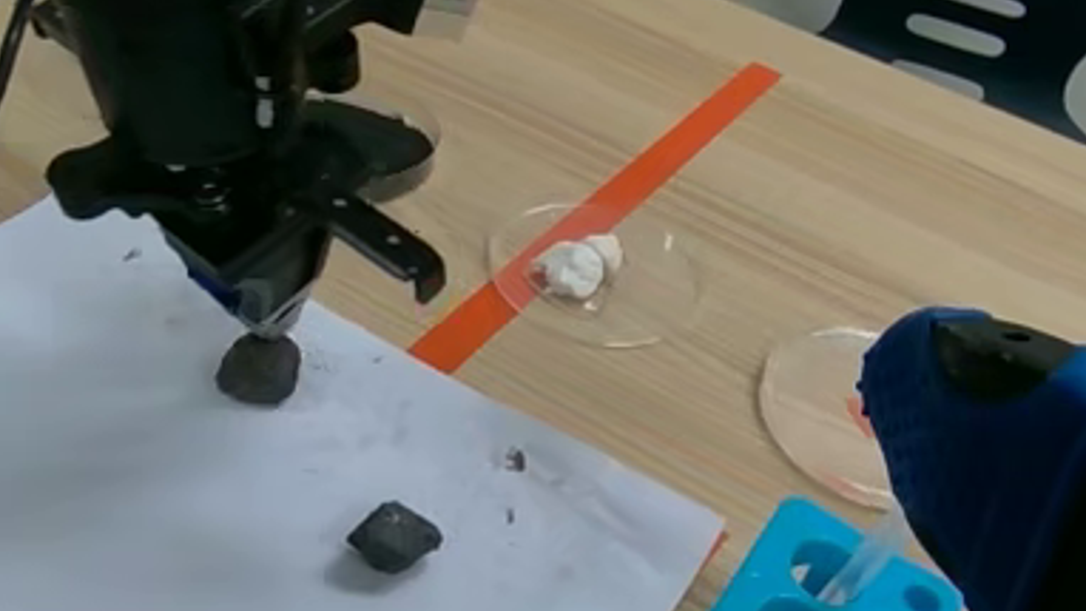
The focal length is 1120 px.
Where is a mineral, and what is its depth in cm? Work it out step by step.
Position in the image: (260, 370)
Opposite edges: (217, 370), (297, 370)
Apparent size = 297 - 217 = 80 px
Physical size ≈ 2.7 cm
Depth = focal length × physical size / apparent size = 1120 × 2.7 / 80 = 37.8 cm
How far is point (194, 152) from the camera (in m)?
0.29
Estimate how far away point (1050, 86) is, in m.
1.12
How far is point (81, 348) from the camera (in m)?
0.40
